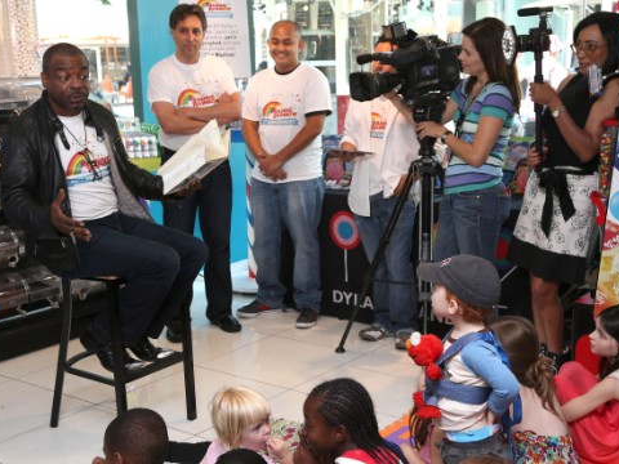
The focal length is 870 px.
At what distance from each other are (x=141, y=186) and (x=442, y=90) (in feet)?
4.62

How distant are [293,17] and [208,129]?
136 inches

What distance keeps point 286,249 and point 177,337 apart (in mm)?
896

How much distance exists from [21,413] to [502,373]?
89.0 inches

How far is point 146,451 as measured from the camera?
2.14m

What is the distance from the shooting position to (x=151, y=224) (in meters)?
3.67

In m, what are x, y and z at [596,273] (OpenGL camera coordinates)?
(1.26, -0.18, -3.82)

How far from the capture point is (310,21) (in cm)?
656

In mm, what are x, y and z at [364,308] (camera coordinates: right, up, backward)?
(311, -435, -4947)

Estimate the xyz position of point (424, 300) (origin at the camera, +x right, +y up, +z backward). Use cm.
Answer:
(53, -32, -400)

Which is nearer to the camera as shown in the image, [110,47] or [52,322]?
[52,322]

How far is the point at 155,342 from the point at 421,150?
5.92ft

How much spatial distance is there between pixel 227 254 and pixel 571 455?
2540 mm

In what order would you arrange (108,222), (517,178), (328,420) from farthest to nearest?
(517,178)
(108,222)
(328,420)

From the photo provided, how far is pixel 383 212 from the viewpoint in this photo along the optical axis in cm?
456

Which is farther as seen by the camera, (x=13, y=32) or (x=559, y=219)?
(x=13, y=32)

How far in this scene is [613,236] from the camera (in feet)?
11.1

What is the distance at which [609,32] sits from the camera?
3.49 m

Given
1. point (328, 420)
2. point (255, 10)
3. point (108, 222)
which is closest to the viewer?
point (328, 420)

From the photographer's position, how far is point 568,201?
3604 millimetres

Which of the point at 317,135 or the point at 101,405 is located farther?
the point at 317,135

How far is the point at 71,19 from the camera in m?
6.26

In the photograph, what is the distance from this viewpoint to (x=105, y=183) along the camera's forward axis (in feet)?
11.7
